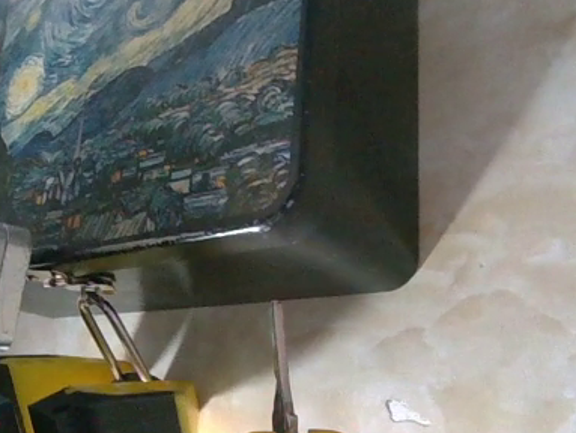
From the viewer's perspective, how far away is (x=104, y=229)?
199mm

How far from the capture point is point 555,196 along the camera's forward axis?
20.3 centimetres

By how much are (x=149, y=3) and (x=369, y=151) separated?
10.6cm

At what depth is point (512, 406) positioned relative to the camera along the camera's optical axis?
18.8 cm

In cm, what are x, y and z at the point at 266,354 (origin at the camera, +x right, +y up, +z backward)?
(-0.9, -5.9, -24.9)

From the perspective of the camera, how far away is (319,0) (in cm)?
17.8

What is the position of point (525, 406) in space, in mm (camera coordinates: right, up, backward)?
(75, -60, -185)

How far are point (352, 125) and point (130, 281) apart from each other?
108 millimetres

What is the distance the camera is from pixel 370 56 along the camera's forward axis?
204 mm

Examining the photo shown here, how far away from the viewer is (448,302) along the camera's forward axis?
0.694ft

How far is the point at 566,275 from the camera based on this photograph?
19.2 cm

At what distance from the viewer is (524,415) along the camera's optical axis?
7.27 inches

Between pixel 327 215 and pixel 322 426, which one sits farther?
pixel 322 426

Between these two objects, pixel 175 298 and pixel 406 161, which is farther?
pixel 175 298

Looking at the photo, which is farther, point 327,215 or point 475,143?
point 475,143

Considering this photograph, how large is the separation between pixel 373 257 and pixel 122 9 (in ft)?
0.465

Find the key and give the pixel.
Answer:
(281, 387)
